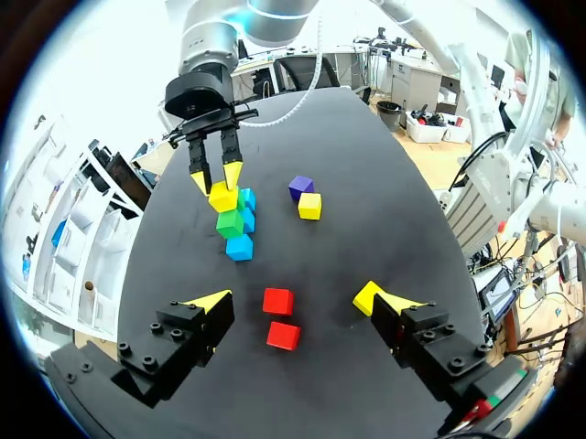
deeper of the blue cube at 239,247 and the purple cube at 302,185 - The purple cube.
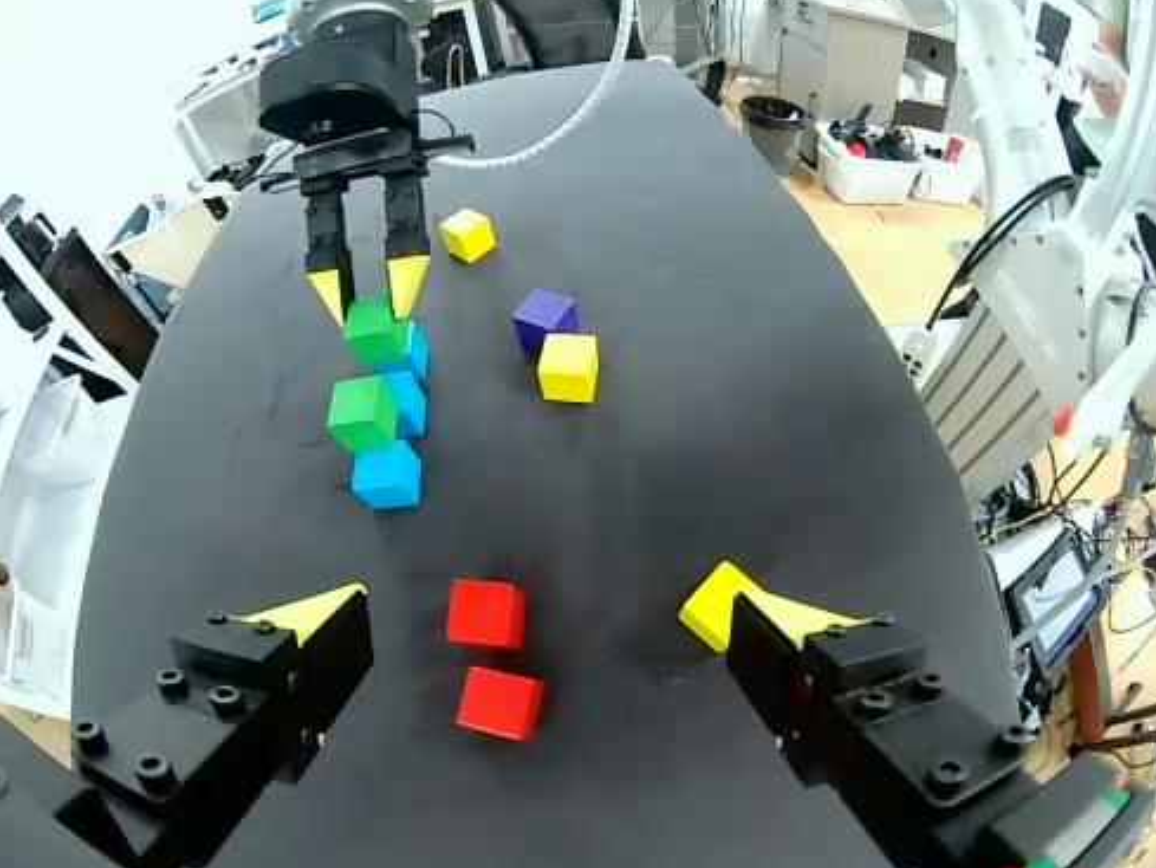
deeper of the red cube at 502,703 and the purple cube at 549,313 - The purple cube.
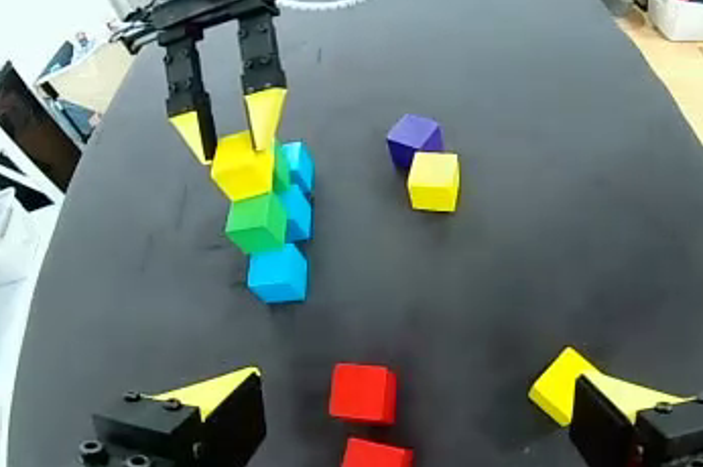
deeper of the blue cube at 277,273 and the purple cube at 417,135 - The purple cube.
